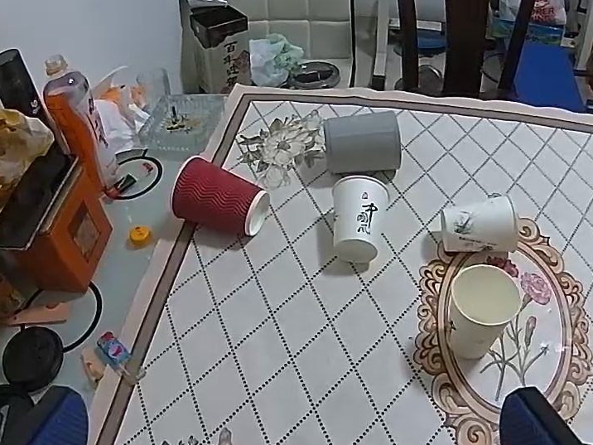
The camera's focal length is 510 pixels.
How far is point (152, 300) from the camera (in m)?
0.608
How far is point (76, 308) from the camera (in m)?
0.613
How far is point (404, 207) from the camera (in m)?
0.674
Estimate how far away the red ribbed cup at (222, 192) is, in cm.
64.8
